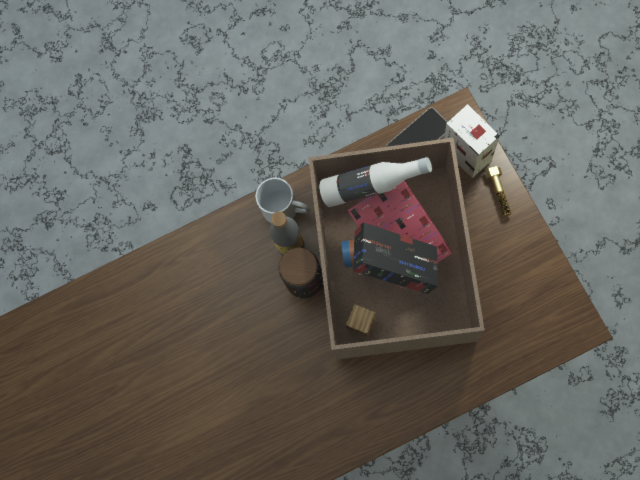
* **the block located at (361, 320) depth from viewpoint:** 1.92 m
* **the point at (525, 202) to the box located at (472, 140) dist:** 0.22 m
* **range to the bottle located at (369, 181):** 1.85 m
* **the point at (394, 144) distance from viewpoint:** 2.06 m
* **the point at (580, 74) minus the point at (394, 236) depth:** 0.96 m
* **Euclidean the bottle located at (369, 181)–the block located at (361, 320):** 0.30 m
* **the box located at (472, 140) depth value:** 1.89 m
